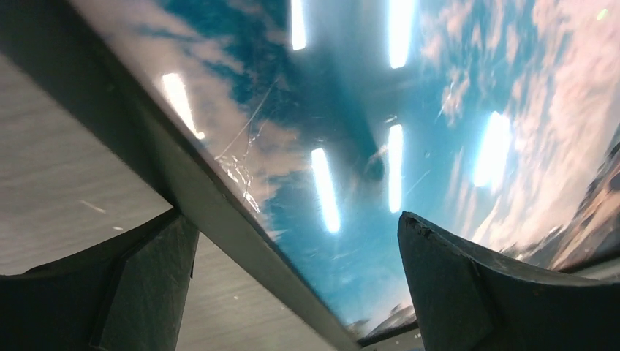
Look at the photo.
Between the surface at (302, 299) and the surface at (478, 288), the nearer to the camera turns out to be the surface at (478, 288).
From where the picture was taken, the surface at (423, 22) is about 107 mm away.
From the viewpoint of this photo, the surface at (295, 205) is 162 mm away.
